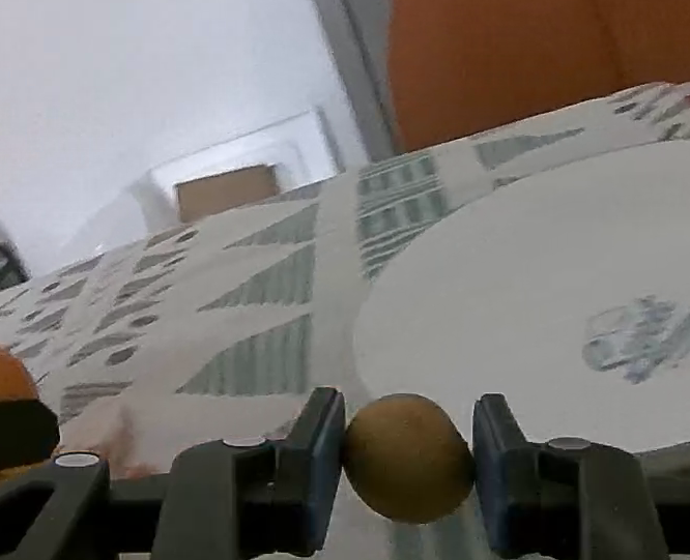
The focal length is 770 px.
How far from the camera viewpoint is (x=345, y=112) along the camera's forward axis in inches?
70.27

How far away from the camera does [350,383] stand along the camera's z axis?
1.068 feet

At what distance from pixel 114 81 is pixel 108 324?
4.822 feet

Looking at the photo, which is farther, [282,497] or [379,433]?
[379,433]

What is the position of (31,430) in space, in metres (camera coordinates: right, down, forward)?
(-0.075, 0.036, 0.171)

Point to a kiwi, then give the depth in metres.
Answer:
(410,459), 0.120 metres

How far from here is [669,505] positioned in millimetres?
84

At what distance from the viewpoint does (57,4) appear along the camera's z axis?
1.72m

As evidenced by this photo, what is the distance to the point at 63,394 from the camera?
409 mm

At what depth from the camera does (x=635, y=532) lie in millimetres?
73

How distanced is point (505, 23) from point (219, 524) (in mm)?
746

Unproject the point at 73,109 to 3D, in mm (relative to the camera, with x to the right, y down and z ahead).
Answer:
(-691, -418, 1830)

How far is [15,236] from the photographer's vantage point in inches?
78.45

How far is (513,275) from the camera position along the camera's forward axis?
330 mm

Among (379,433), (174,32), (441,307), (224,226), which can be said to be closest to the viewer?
(379,433)

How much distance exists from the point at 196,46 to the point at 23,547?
5.890ft

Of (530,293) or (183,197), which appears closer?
(530,293)

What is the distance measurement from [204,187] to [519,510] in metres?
1.81
